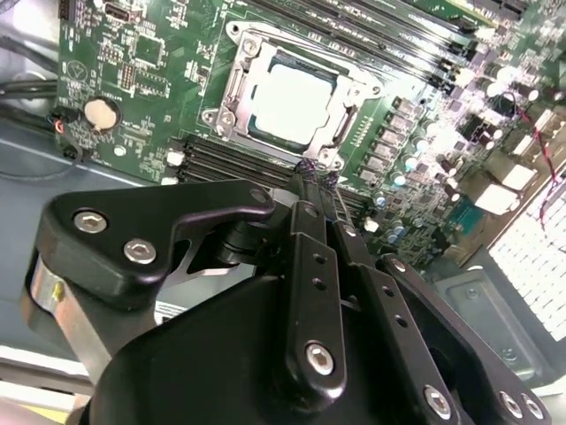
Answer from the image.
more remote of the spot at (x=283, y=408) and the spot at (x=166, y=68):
the spot at (x=166, y=68)
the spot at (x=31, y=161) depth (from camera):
23.0 cm
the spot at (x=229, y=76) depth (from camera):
21.4 cm
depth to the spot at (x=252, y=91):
21.6 cm
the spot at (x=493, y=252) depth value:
23.9 cm
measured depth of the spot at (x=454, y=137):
23.8 cm
